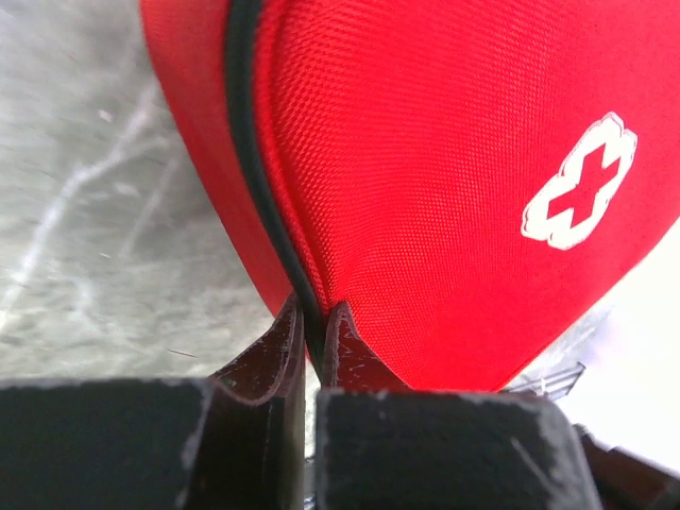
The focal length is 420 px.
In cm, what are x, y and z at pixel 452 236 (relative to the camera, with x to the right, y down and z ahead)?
(4.5, -0.8, 16.3)

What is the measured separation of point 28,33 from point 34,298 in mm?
98

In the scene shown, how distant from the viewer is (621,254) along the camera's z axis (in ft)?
0.792

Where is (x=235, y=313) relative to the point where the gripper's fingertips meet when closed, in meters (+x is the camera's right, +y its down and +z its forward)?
(-0.051, 0.013, 0.081)

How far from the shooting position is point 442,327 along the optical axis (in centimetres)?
18.3

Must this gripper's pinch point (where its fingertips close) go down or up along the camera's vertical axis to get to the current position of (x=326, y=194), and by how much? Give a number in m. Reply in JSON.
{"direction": "up", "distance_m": 0.036}

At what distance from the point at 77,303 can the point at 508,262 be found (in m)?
0.191

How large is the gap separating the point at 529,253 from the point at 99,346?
0.676 feet

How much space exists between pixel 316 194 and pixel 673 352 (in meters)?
0.773

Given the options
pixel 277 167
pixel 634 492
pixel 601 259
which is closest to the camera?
pixel 277 167

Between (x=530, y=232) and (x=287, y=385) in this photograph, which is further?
(x=530, y=232)

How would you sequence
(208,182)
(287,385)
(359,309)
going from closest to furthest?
(287,385)
(359,309)
(208,182)

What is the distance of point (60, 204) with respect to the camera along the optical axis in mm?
155

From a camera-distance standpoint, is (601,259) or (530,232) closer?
(530,232)

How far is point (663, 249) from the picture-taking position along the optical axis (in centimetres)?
66.3

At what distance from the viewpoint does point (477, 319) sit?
0.194 meters

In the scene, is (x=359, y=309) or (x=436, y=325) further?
(x=436, y=325)

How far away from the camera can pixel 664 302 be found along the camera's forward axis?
2.166 ft

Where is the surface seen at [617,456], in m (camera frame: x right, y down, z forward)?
(0.148, 0.105, 0.218)

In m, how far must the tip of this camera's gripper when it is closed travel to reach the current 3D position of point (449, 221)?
0.059

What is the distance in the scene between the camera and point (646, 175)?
0.219 meters

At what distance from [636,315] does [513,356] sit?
2.026 ft

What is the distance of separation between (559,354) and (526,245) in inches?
20.59

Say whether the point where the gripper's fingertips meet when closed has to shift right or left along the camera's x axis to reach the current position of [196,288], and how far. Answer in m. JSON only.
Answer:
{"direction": "left", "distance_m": 0.065}

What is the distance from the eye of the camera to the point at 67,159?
15.0 cm

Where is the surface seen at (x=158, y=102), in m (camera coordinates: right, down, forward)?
(-0.069, -0.059, 0.157)

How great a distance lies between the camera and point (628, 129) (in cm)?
19.4
